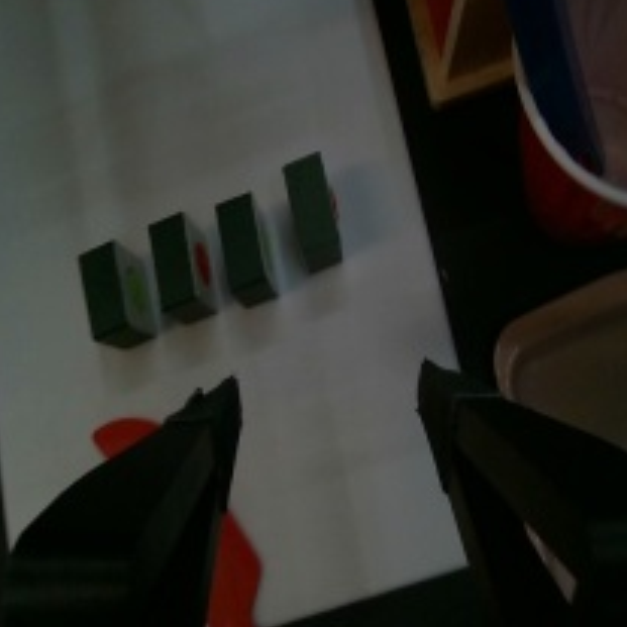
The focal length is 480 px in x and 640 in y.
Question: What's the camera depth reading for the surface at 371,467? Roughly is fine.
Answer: about 0.26 m

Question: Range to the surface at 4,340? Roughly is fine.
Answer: about 0.29 m

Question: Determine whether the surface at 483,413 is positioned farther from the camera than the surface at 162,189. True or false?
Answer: false

